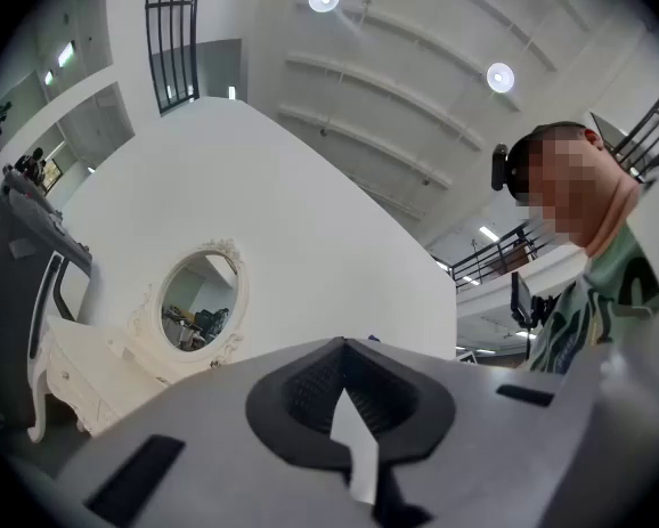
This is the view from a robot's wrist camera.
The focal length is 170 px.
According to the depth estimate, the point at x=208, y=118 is 1.5 m from the camera.
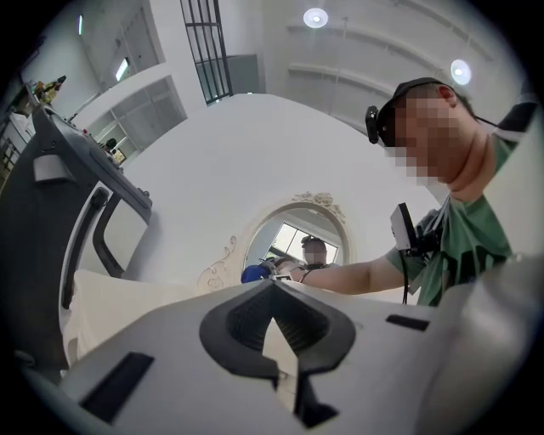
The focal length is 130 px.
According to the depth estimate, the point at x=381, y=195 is 0.7 m from the camera.
